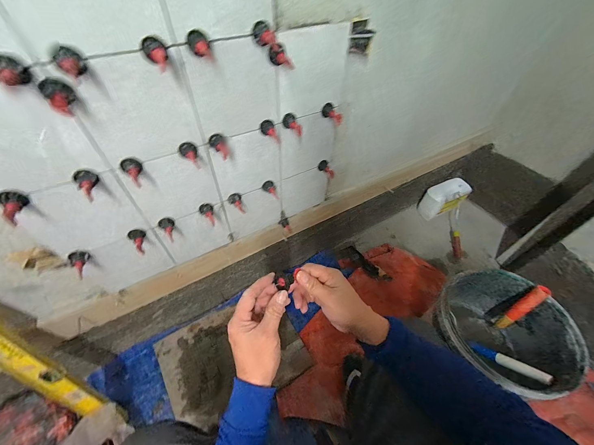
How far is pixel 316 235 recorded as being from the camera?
963mm

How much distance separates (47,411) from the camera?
2.261ft

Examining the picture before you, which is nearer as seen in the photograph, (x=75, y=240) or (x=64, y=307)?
(x=75, y=240)

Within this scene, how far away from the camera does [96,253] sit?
19.36 inches

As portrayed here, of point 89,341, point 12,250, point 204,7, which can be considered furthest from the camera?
point 89,341

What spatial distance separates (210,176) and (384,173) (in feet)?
2.05

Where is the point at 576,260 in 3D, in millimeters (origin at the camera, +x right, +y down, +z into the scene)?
(882, 121, 795)

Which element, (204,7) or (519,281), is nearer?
(204,7)

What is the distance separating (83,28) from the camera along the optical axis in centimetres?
28.4

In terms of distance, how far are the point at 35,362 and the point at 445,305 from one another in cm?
95.5

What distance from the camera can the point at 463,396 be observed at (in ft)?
1.32

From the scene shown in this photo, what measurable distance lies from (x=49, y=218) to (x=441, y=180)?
4.463ft

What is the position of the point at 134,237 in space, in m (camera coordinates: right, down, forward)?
(-0.324, 0.030, 0.503)

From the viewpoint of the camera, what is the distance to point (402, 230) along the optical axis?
1.33m

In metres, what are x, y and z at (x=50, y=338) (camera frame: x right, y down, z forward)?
(-0.599, 0.281, 0.612)

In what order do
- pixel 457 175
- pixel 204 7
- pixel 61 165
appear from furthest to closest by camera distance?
pixel 457 175, pixel 61 165, pixel 204 7

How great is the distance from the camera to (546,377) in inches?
23.95

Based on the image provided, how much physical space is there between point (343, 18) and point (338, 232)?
0.82m

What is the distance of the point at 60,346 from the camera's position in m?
0.65

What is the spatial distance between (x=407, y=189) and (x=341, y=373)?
2.802 feet

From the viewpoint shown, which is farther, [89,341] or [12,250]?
[89,341]

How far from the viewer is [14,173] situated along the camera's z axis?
0.34 m

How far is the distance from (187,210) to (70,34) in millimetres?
318
